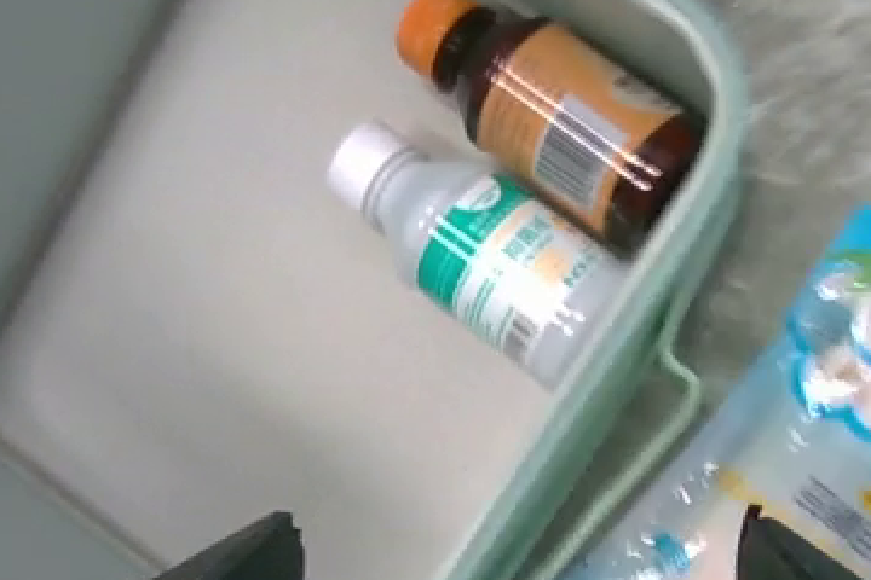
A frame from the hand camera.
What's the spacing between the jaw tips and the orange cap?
Estimated at 20.2 centimetres.

